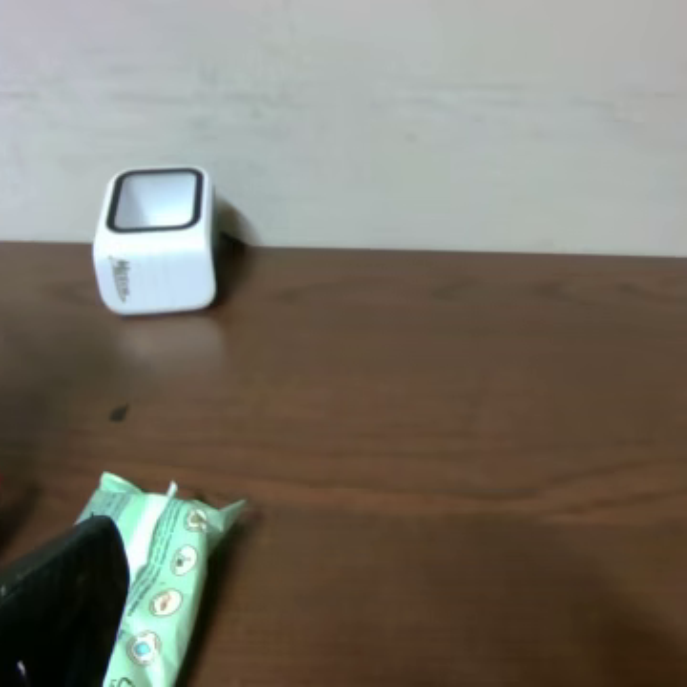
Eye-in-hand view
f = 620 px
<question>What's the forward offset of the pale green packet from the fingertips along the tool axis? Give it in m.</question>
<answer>0.134 metres</answer>
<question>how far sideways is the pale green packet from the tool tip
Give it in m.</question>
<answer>left 0.110 metres</answer>
